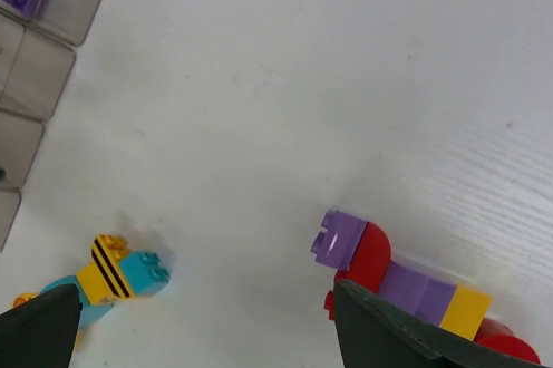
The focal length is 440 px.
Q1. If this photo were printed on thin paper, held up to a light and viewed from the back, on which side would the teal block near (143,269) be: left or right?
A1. Right.

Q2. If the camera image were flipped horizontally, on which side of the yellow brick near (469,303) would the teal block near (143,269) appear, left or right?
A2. Right.

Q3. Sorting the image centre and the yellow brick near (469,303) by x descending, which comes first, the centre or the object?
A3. The object.

